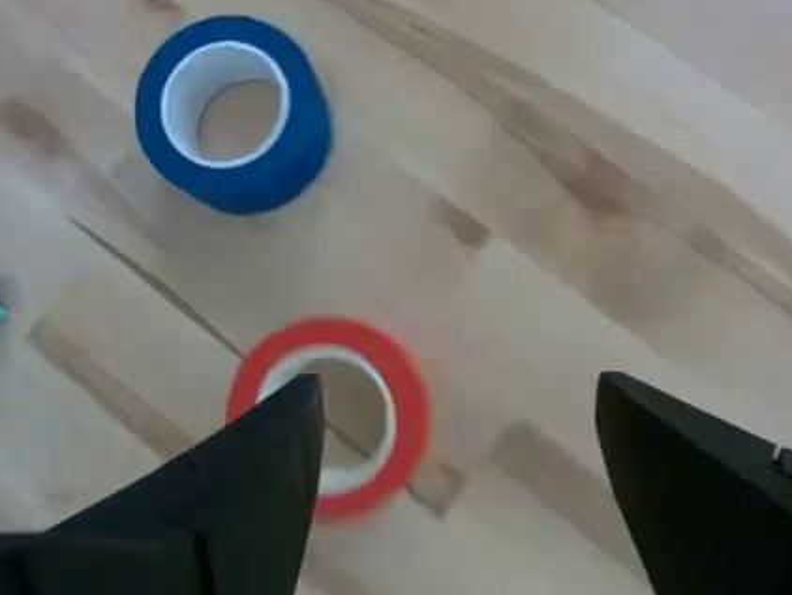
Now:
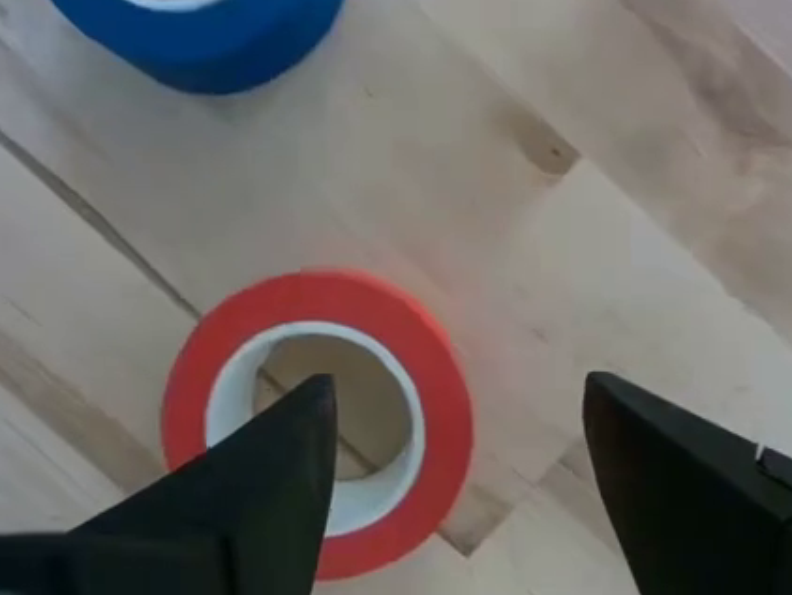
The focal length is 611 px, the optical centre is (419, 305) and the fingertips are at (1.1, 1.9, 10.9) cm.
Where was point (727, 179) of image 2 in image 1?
[591, 239]
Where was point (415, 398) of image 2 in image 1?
[388, 395]
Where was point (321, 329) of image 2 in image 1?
[325, 354]
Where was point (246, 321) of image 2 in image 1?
[274, 353]
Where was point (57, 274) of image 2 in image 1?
[153, 339]
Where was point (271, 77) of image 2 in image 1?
[287, 201]
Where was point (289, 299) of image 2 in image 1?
[303, 335]
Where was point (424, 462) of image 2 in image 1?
[396, 442]
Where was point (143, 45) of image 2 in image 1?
[207, 189]
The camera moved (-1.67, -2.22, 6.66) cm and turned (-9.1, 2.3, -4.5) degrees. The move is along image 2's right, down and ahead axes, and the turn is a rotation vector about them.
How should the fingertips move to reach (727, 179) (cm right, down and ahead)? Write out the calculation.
Same point in image 1: (591, 239)
Lens distortion: small
Corrected for the turn = (591, 239) rotated by (9.1, -2.3, 4.5) degrees = (578, 153)
Shift in x = 578 - 727 = -149 px
Pixels from centre = 578 - 419 = 159 px
Depth = (focal length · move right - pixels from centre · move ahead) / shift = (611 · (-1.67) - 159 · 6.66) / (-149) = (-1020.37 - 1058.94) / (-149) = -2079.31 / (-149) = 14.0 cm
Right of the camera = (x - centre x) · depth / focal length = (727 - 419) · 14.0 / 611 = 7.1 cm
Down from the camera = (y - centre y) · depth / focal length = (179 - 305) · 14.0 / 611 = -2.9 cm
From the fingertips = (right, down, depth) - fingertips = (7.1, -2.9, 14.0) - (1.1, 1.9, 10.9) = (6.0, -4.8, 3.1) cm
Between the fingers? no
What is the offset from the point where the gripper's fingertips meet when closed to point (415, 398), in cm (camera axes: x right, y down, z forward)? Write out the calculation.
Same point in image 1: (388, 395)
Lens distortion: small
Corrected for the turn = (388, 395) rotated by (9.1, -2.3, 4.5) degrees = (361, 294)
Shift in y = 294 - 398 = -104 px
Pixels from centre = 294 - 305 = -11 px
Depth = (focal length · move down - pixels from centre · move ahead) / shift = (611 · (-2.22) - (-11) · 6.66) / (-104) = (-1356.42 - (-73.26)) / (-104) = -1283.16 / (-104) = 12.3 cm
Right of the camera = (x - centre x) · depth / focal length = (415 - 419) · 12.3 / 611 = -0.1 cm
Down from the camera = (y - centre y) · depth / focal length = (398 - 305) · 12.3 / 611 = 1.9 cm
From the fingertips = (right, down, depth) - fingertips = (-0.1, 1.9, 12.3) - (1.1, 1.9, 10.9) = (-1.2, 0.0, 1.4) cm
Between the fingers? maybe
